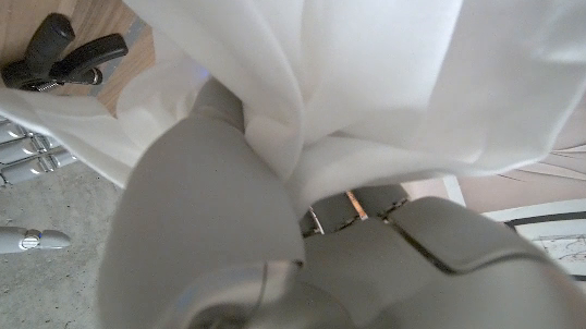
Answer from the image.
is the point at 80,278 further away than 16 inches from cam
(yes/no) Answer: Yes
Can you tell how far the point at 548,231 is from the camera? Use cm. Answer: I'd say 36.7 centimetres.
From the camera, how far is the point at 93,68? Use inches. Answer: 12.5 inches or so.
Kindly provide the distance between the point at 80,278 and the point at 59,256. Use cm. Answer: Close to 7.5 centimetres.
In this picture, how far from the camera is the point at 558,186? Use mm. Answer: Estimated at 349 millimetres.
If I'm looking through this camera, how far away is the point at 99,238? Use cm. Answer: 66.3 centimetres from the camera.
